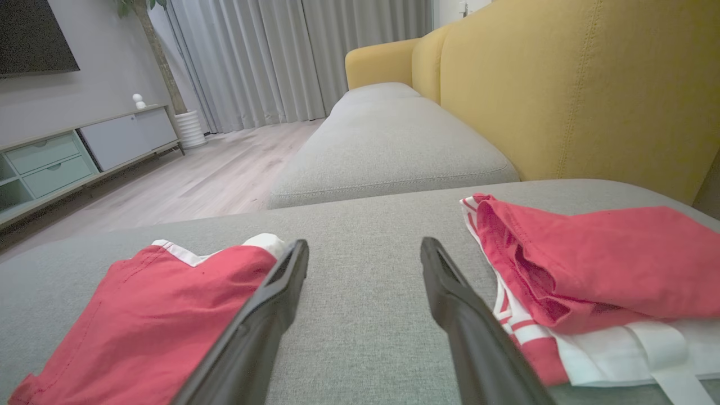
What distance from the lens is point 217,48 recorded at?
3192 mm

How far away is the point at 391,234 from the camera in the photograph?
11.81 inches

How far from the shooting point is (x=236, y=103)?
11.469 feet

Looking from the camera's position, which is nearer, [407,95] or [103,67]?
[407,95]

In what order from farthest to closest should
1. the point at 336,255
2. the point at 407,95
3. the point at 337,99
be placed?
the point at 337,99 → the point at 407,95 → the point at 336,255

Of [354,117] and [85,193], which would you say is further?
[85,193]

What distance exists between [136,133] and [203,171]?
2.392 ft

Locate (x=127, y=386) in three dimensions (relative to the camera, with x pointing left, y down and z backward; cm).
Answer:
(13.6, 9.4, -15.6)

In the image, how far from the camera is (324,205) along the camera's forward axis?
43.0cm

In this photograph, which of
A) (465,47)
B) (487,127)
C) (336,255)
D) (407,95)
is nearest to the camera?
(336,255)

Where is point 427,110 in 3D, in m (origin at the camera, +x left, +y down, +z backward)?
(-0.245, -0.418, -1.008)

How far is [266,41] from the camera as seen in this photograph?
3.154m

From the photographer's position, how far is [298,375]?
177mm

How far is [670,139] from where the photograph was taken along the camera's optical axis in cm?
43.8

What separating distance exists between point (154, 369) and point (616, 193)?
50.3 centimetres

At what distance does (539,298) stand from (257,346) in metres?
0.175

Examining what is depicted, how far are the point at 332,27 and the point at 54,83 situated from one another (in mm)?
2532

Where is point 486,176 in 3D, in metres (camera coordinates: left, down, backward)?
(-0.249, -0.096, -0.545)

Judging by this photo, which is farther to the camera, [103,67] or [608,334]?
[103,67]

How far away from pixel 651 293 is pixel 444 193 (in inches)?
10.73

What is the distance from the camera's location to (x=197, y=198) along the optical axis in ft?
5.289

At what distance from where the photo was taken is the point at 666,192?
48.4 cm

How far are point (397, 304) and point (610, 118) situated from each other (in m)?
0.493
